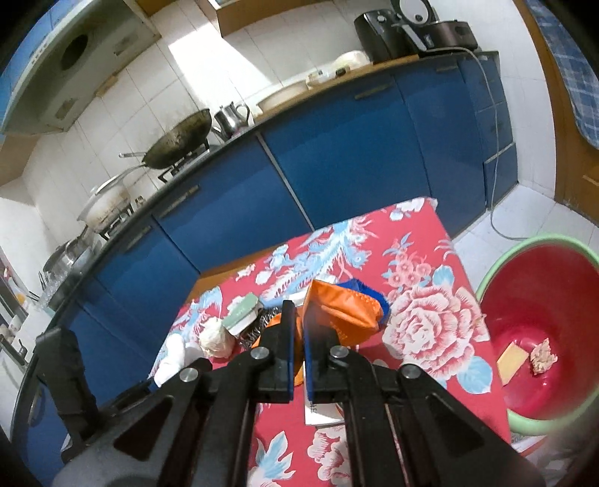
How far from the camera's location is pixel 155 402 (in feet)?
0.163

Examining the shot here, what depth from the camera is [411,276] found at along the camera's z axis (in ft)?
0.846

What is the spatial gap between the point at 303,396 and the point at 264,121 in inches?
22.98

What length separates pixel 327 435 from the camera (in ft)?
0.532

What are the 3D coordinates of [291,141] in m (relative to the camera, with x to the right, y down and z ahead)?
(-0.019, -0.290, 0.573)

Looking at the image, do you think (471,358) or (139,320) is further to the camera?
(139,320)

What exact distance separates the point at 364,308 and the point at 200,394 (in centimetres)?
8.8

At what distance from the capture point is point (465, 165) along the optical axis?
72.3 cm

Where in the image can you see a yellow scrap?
[511,361]

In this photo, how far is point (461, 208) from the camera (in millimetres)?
821

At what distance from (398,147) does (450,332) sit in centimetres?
63.9

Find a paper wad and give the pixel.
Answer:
[542,355]

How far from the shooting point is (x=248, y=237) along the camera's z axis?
0.675 metres

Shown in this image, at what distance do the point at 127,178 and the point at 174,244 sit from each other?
2.221 feet

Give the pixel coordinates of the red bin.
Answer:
(539, 321)

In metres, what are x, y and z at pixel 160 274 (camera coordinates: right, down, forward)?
(-0.455, 0.085, 0.659)

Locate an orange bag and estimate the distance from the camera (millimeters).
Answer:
[344,311], 116 millimeters

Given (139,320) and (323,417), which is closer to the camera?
(323,417)

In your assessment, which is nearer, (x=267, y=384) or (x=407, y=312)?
(x=267, y=384)

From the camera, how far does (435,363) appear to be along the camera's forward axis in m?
0.166

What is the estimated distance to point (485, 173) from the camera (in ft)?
2.501
